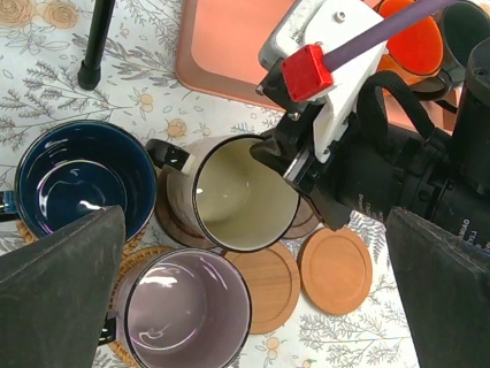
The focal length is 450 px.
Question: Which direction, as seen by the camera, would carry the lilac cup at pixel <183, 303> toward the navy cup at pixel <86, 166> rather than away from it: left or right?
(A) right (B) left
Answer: B

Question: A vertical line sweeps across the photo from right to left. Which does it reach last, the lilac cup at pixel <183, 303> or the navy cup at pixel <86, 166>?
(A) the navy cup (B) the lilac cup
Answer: A

